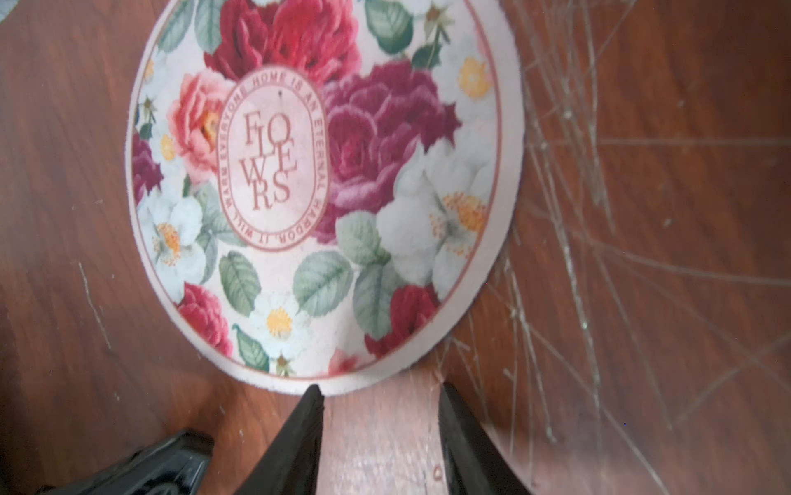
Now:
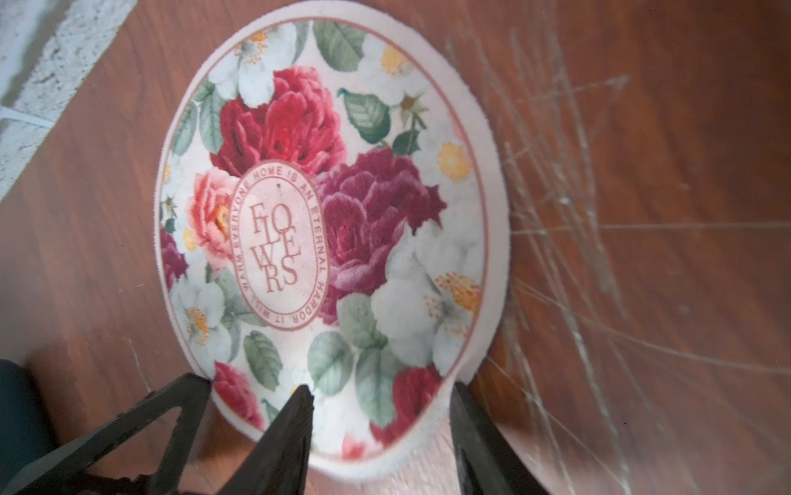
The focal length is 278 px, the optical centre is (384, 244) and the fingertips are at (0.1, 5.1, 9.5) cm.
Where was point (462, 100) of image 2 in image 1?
[490, 15]
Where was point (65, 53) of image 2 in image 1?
out of view
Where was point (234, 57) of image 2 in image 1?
out of view
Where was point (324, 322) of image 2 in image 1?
[319, 242]
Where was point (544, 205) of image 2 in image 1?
[547, 119]
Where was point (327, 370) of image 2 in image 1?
[319, 289]
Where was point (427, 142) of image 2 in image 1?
[449, 56]
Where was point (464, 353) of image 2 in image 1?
[465, 275]
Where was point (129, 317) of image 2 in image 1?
[81, 237]
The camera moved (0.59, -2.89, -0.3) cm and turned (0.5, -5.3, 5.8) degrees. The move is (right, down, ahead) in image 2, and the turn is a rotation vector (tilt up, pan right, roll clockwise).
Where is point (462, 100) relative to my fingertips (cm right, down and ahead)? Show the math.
In image 1: (490, 15)
Lens distortion: small
Without the rotation = (490, 15) rotated by (-0.5, 5.3, -5.8) degrees = (495, 0)
Shift in y = 0 − 100 = -100 px
Pixels from centre = 0 − 244 = -244 px
Depth = (focal length × move down − pixels from centre × move ahead) / shift = (278 × (-2.89) − (-244) × (-0.3)) / (-100) = (-803.42 − 73.2) / (-100) = -876.62 / (-100) = 8.8 cm
Right of the camera ≈ 2.5 cm
Down from the camera ≈ -4.2 cm
From the fingertips = (right, down, depth) − fingertips = (2.5, -4.2, 8.8) − (0.1, 5.1, 9.5) = (2.4, -9.3, -0.7) cm
Is that point where the fingertips would close? no
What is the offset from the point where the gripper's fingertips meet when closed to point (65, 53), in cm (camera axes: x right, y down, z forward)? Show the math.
In image 1: out of view, so can't triangulate
Depth by eye ≈ 16.8 cm
Right of the camera ≈ -19.4 cm
Down from the camera ≈ -10.8 cm
From the fingertips = (right, down, depth) − fingertips = (-19.4, -10.8, 16.8) − (0.1, 5.1, 9.5) = (-19.5, -15.9, 7.3) cm
Is that point where the fingertips would close? no
